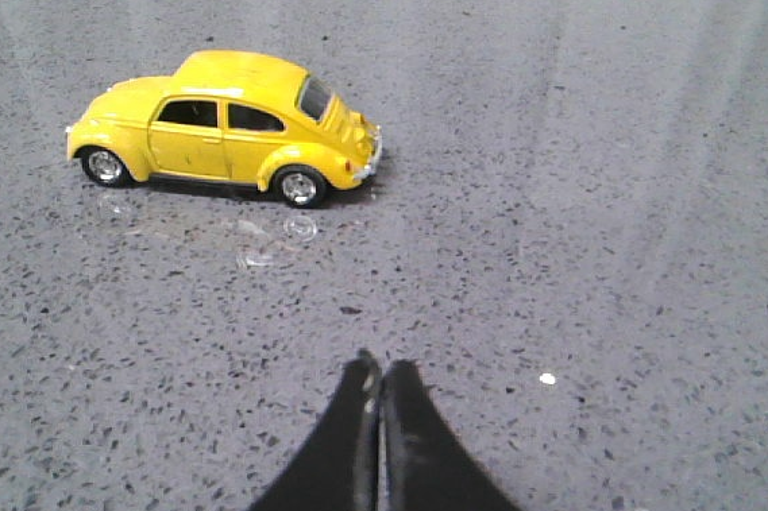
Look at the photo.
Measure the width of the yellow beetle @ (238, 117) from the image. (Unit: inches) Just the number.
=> 1.8
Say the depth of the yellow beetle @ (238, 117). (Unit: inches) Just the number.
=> 8.7
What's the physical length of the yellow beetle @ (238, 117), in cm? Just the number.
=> 10.5
